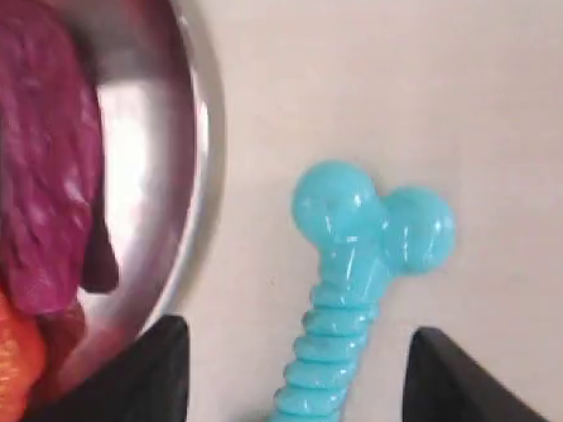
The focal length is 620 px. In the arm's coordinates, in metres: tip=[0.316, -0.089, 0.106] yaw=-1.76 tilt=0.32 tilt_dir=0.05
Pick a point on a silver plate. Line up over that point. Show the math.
Silver plate: at (192, 121)
Where the gripper would land: (307, 280)
Error right in the image ≈ -0.046 m
Error up in the image ≈ 0.061 m
Image right, in the arm's axes = (cos(yaw), sin(yaw)) = (cos(-1.76), sin(-1.76)) = (-0.188, -0.982)
Image up, in the arm's axes = (-sin(yaw), cos(yaw)) = (0.982, -0.188)
Move = error right × image right + error up × image up = -0.046 × (-0.188, -0.982) + 0.061 × (0.982, -0.188) = (0.069, 0.034) m
New position = tip + move = (0.316, -0.089) + (0.069, 0.034) = (0.385, -0.055) m
Length of the move = √(0.069² + 0.034²) = 0.077 m
Lined up already (within 0.02 m)? 0.077 ≥ 0.02, so no
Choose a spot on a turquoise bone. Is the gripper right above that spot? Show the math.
Turquoise bone: at (327, 358)
Where the gripper would land: (307, 280)
Error right in the image ≈ 0.009 m
Error up in the image ≈ -0.025 m
Image right, in the arm's axes = (cos(yaw), sin(yaw)) = (cos(-1.76), sin(-1.76)) = (-0.188, -0.982)
Image up, in the arm's axes = (-sin(yaw), cos(yaw)) = (0.982, -0.188)
Move = error right × image right + error up × image up = 0.009 × (-0.188, -0.982) + (-0.025) × (0.982, -0.188) = (-0.026, -0.004) m
New position = tip + move = (0.316, -0.089) + (-0.026, -0.004) = (0.290, -0.093) m
Length of the move = √((-0.026)² + (-0.004)²) = 0.026 m
Lined up (within 0.02 m)? 0.026 ≥ 0.02, so no
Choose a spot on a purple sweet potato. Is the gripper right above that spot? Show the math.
Purple sweet potato: at (35, 147)
Where the gripper would land: (307, 280)
Error right in the image ≈ -0.095 m
Error up in the image ≈ 0.049 m
Image right, in the arm's axes = (cos(yaw), sin(yaw)) = (cos(-1.76), sin(-1.76)) = (-0.188, -0.982)
Image up, in the arm's axes = (-sin(yaw), cos(yaw)) = (0.982, -0.188)
Move = error right × image right + error up × image up = -0.095 × (-0.188, -0.982) + 0.049 × (0.982, -0.188) = (0.066, 0.084) m
New position = tip + move = (0.316, -0.089) + (0.066, 0.084) = (0.382, -0.005) m
Length of the move = √(0.066² + 0.084²) = 0.107 m
Lined up (within 0.02 m)? 0.107 ≥ 0.02, so no
